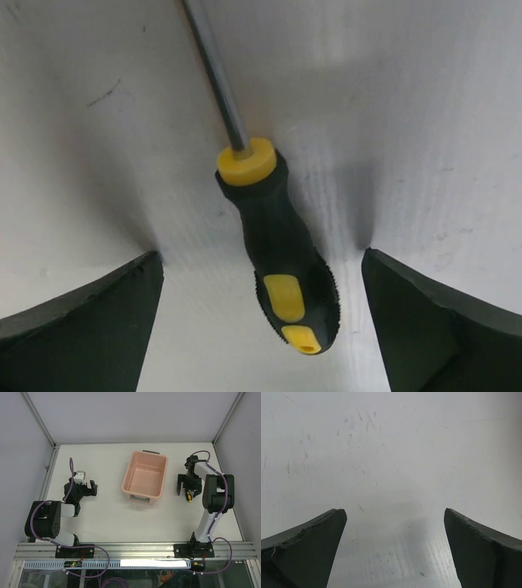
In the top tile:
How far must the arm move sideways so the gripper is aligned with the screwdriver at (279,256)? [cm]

0.6 centimetres to the right

